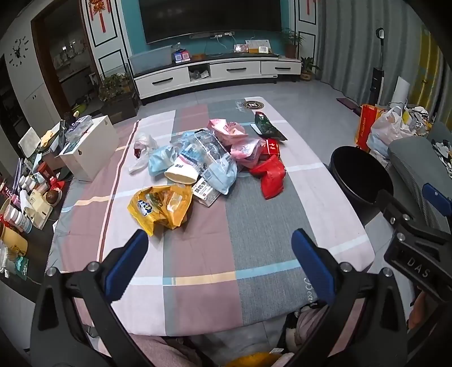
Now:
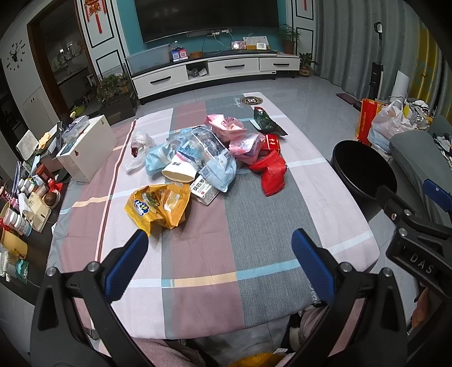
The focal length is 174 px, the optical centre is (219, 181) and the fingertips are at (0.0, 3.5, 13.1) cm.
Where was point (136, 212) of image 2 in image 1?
[139, 212]
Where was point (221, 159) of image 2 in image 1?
[223, 162]
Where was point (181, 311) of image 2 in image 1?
[181, 309]
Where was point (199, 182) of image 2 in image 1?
[201, 184]
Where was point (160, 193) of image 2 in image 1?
[163, 194]
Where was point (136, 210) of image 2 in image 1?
[139, 210]
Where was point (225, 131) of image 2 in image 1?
[227, 136]
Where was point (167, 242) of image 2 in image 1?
[169, 242]
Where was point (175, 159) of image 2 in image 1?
[178, 161]
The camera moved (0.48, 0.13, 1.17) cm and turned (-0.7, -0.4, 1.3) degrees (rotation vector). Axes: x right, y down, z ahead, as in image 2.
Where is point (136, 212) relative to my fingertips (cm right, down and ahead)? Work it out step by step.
Same point in image 1: (139, 212)
Lens distortion: small
Corrected for the turn = (139, 212) rotated by (0.7, 0.4, -1.3) degrees = (141, 211)
Parallax in x = 141 - 136 = 5 px, too small to triangulate
Estimated depth ≈ 27.0 cm
Right of the camera ≈ -14.1 cm
Down from the camera ≈ 5.3 cm
From the fingertips = (right, down, depth) - fingertips = (-14.1, 5.3, 27.0) - (0.0, 3.5, 13.1) = (-14.1, 1.8, 13.9) cm
Would closing now pinch that exact spot? no
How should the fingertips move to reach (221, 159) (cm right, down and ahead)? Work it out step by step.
Same point in image 1: (223, 162)
Lens distortion: small
Corrected for the turn = (223, 162) rotated by (0.7, 0.4, -1.3) degrees = (224, 160)
Parallax in x = 224 - 221 = 3 px, too small to triangulate
Estimated depth ≈ 31.9 cm
Right of the camera = (x - centre x) · depth / focal length = (221 - 219) · 31.9 / 174 = 0.4 cm
Down from the camera = (y - centre y) · depth / focal length = (159 - 181) · 31.9 / 174 = -4.0 cm
From the fingertips = (right, down, depth) - fingertips = (0.4, -4.0, 31.9) - (0.0, 3.5, 13.1) = (0.4, -7.5, 18.8) cm
Would closing now pinch that exact spot? no
